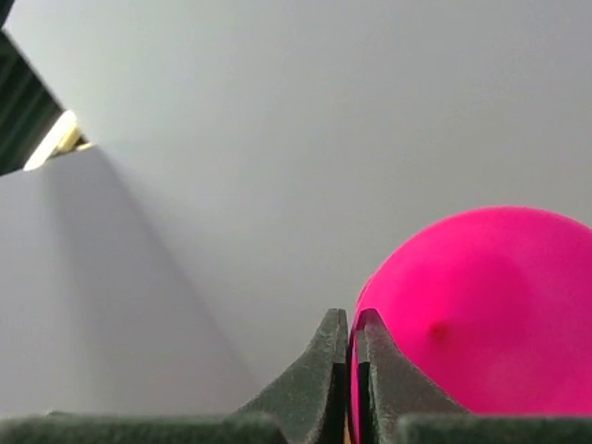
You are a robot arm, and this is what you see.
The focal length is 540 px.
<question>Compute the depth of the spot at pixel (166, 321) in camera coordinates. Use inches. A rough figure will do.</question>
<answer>About 42in.</answer>
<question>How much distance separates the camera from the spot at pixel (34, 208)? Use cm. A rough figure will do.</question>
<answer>Close to 102cm.</answer>
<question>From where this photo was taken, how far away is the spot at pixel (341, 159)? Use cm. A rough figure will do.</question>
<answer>The spot at pixel (341, 159) sits about 80cm away.</answer>
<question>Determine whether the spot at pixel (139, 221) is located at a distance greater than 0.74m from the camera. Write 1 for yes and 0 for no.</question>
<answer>1</answer>
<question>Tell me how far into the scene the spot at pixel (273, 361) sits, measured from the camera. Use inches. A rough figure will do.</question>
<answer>Its depth is about 42in.</answer>
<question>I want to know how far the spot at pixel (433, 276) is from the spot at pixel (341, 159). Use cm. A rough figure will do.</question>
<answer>About 66cm apart.</answer>
